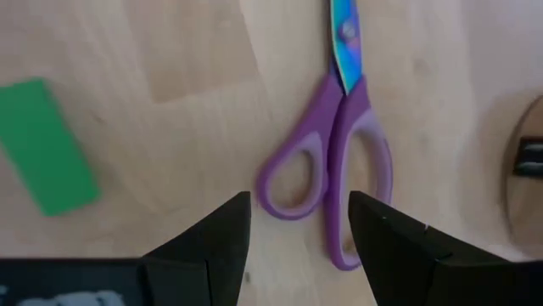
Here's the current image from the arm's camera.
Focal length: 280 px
In this image, the depth of the green eraser @ x=47, y=144 is roughly 101 mm.
The depth of the purple-teal scissors @ x=327, y=161 is 141 mm.
Looking at the spot at x=288, y=276 and the spot at x=53, y=75, the one further back is the spot at x=288, y=276.
Seen from the camera, the spot at x=224, y=280 lies at a depth of 70 mm.
The spot at x=221, y=39 lies at roughly 122 mm from the camera.
